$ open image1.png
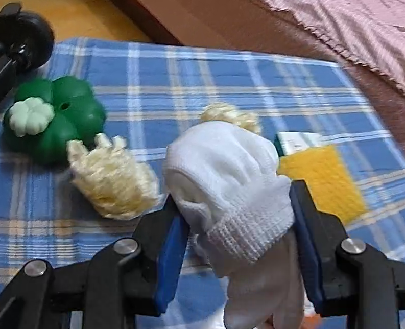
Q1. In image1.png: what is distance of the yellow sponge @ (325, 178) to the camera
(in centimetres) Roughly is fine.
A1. 25 cm

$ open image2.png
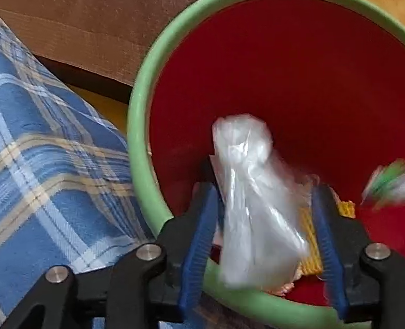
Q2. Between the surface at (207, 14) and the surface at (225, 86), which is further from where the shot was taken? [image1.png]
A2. the surface at (207, 14)

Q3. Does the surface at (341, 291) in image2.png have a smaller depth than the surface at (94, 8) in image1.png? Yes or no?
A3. yes

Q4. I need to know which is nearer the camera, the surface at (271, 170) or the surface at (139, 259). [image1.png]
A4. the surface at (139, 259)

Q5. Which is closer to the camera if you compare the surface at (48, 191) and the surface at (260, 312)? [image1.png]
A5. the surface at (260, 312)

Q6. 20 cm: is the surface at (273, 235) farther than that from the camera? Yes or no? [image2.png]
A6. no

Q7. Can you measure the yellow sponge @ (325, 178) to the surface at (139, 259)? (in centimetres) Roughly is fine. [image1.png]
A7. 21 cm

